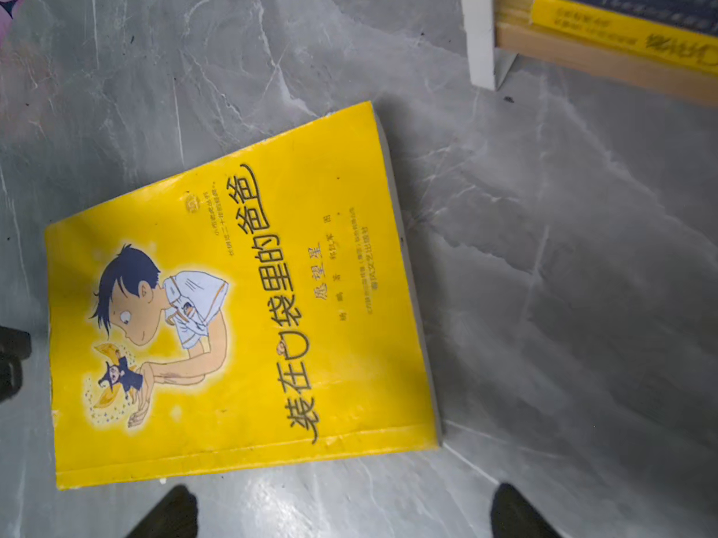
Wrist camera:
(1) Which side of the photo is the yellow book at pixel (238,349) not on, right or left?
[A] right
[B] left
Solution: A
(2) To drop the yellow book out of the shot soonest, which way should the camera pan, left or right?
[A] left
[B] right
Solution: B
